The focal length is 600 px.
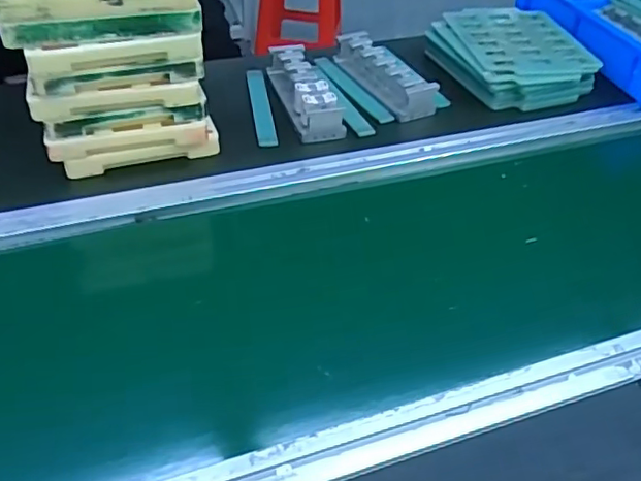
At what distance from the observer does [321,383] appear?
120.0 centimetres

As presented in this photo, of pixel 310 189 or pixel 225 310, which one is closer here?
pixel 310 189

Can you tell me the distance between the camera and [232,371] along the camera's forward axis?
116.4cm

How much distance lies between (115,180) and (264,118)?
212 mm

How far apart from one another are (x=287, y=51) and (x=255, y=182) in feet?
0.831

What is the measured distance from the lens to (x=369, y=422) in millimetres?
476

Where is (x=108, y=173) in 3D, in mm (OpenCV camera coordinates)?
(-254, -80, 708)

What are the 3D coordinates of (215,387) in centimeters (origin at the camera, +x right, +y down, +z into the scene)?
(-20.5, 28.6, 115.5)

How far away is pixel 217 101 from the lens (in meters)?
0.838

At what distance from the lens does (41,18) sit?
0.573 m

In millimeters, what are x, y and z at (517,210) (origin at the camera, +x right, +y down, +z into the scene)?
(369, -57, 1127)

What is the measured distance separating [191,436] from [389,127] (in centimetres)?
72.2

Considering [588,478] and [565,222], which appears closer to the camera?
[588,478]

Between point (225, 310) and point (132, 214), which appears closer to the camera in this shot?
point (132, 214)

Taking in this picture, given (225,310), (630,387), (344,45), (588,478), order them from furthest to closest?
1. (225,310)
2. (344,45)
3. (630,387)
4. (588,478)

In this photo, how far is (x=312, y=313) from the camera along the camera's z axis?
1177 millimetres

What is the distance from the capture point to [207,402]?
1.161 meters

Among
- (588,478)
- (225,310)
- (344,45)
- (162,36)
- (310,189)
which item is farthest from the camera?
(225,310)

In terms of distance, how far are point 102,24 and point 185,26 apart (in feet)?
0.276

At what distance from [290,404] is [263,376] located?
0.086 meters

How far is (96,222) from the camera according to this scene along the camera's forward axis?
637 mm

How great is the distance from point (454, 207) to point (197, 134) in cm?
57.9

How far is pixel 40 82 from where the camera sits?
60.5cm
